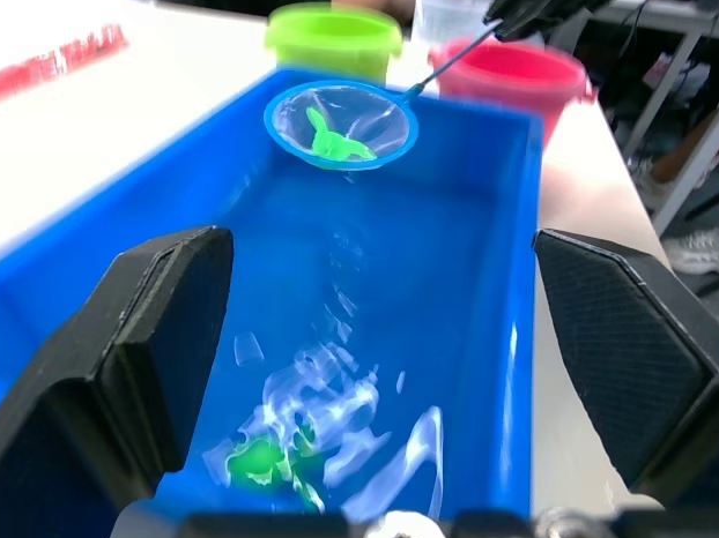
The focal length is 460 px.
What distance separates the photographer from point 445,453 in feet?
0.577

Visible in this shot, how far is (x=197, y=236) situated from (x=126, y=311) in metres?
0.022

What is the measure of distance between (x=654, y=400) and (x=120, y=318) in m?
0.073

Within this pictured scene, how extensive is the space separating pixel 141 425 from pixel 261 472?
12.0 cm

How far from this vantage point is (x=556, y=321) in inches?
3.59

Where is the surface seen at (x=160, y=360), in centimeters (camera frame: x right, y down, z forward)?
(-2.7, 1.2, 6.0)

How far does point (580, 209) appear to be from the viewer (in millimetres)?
373

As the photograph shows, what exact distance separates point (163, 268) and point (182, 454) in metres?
0.029

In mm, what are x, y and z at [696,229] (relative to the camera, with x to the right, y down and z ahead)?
(1071, -127, 1426)

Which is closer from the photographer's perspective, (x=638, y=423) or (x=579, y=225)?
(x=638, y=423)

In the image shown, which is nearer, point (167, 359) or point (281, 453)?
point (167, 359)

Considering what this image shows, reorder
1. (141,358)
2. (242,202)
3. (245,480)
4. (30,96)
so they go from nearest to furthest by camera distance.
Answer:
(141,358)
(245,480)
(242,202)
(30,96)

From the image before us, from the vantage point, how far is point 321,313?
231 millimetres

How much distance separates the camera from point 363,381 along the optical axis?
0.203m

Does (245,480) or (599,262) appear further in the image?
(245,480)

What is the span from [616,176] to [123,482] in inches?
18.09

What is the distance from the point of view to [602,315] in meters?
0.073

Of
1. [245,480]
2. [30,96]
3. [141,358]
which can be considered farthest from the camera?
[30,96]

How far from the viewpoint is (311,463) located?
17.5cm

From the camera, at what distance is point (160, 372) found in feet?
0.199

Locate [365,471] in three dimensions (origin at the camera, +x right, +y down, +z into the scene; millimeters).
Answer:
(2, 78, 174)

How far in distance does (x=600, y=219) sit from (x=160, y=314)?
1.244 ft

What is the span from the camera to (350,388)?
200 millimetres
